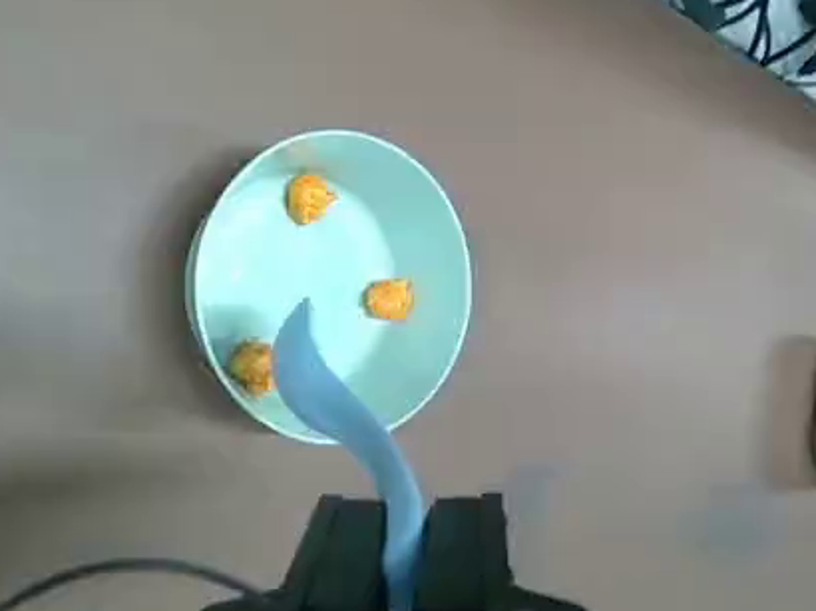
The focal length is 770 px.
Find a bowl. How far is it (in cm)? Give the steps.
Pixel: (389, 225)
Endpoints: (218, 201), (446, 372)
Size in the image = √((446 - 218)² + (372 - 201)²) = 285 px
Physical size ≈ 11.6 cm
Distance from the camera = focal length × physical size / size in the image = 770 × 11.6 / 285 = 31.3 cm
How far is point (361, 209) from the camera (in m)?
0.343
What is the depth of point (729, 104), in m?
0.530
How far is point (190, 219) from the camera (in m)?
0.301
